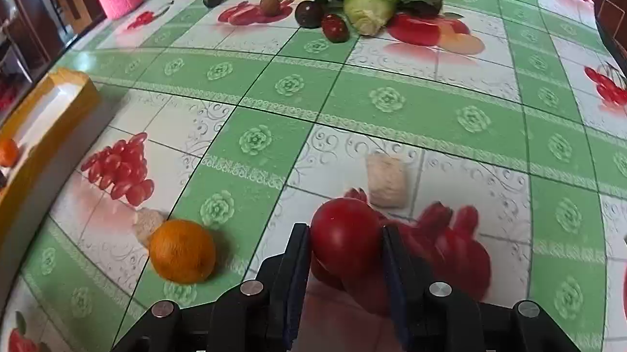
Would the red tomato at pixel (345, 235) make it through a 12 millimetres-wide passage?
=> No.
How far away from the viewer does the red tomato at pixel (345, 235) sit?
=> 106 millimetres.
